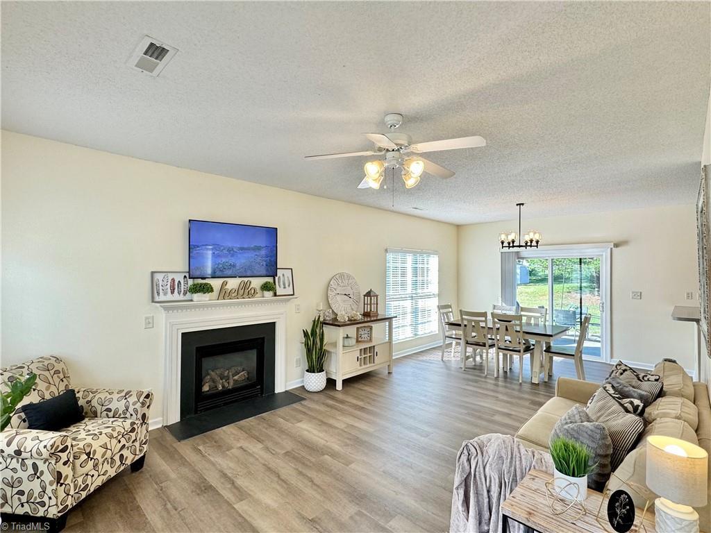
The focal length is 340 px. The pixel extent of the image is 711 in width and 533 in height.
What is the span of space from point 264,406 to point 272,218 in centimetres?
229

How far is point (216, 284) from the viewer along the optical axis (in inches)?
151

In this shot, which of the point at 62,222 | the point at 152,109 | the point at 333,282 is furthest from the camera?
the point at 333,282

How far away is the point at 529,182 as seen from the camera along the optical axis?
13.1 ft

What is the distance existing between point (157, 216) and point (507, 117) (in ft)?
10.8

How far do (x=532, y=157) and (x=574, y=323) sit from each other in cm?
453

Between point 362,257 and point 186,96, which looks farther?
point 362,257

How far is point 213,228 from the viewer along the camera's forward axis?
374 cm

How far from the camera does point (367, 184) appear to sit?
258 centimetres

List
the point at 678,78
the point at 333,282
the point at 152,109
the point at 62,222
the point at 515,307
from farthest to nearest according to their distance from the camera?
the point at 515,307, the point at 333,282, the point at 62,222, the point at 152,109, the point at 678,78

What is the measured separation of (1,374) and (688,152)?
5.72m

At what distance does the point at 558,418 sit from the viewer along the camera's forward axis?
2699 mm

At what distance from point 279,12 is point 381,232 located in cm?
466

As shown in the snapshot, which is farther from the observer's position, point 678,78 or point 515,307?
point 515,307

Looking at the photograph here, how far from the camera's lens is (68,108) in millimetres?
2258

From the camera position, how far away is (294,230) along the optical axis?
4582 millimetres

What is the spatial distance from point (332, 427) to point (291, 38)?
326cm

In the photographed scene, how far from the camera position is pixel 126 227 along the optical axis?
3.21m

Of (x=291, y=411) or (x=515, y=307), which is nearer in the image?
(x=291, y=411)

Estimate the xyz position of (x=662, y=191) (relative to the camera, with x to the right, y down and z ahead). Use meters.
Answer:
(4.01, -0.99, 4.41)

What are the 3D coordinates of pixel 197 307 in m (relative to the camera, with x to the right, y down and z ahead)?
(-1.69, 0.44, 3.60)

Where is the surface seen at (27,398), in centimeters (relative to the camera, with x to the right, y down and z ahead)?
(-231, 93, 237)

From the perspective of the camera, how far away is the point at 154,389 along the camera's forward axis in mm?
3400
